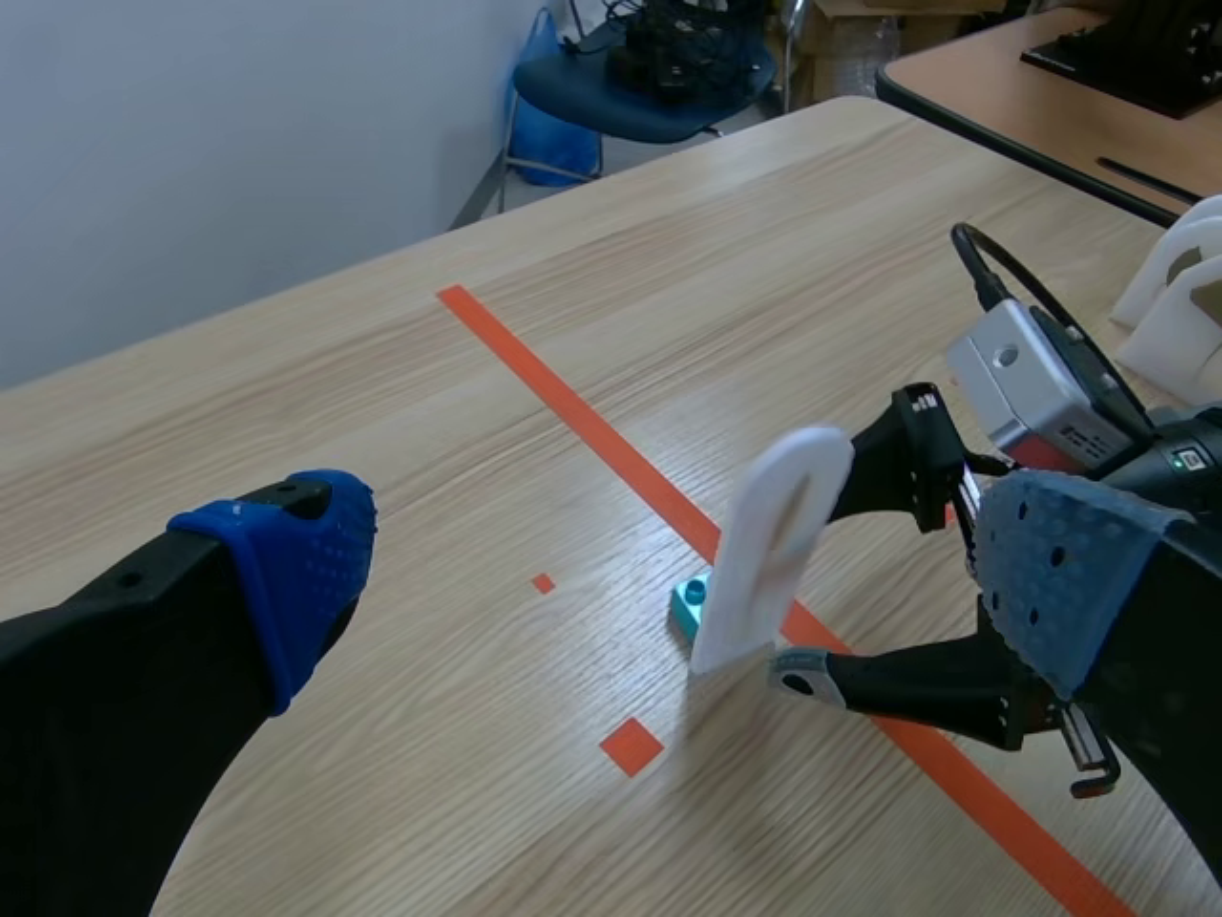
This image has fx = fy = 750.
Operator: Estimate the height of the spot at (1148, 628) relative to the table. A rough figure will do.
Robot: The spot at (1148, 628) is 0.25 metres above the table.
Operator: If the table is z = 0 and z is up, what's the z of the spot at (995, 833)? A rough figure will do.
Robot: Measured up from the table, the spot at (995, 833) is at 0.00 metres.
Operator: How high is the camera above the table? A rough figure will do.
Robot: The camera is 0.32 metres above the table.
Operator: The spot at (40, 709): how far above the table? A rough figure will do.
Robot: Measured up from the table, the spot at (40, 709) is at 0.26 metres.
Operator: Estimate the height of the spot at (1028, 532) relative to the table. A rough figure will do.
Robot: Measured up from the table, the spot at (1028, 532) is at 0.24 metres.
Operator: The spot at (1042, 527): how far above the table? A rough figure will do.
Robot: The spot at (1042, 527) is 0.24 metres above the table.
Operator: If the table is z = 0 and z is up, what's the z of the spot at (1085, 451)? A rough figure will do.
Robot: Measured up from the table, the spot at (1085, 451) is at 0.17 metres.
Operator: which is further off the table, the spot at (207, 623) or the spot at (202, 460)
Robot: Of the spot at (207, 623) and the spot at (202, 460), the spot at (207, 623) is higher.
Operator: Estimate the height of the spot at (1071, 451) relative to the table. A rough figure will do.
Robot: Relative to the table, the height of the spot at (1071, 451) is 0.17 metres.
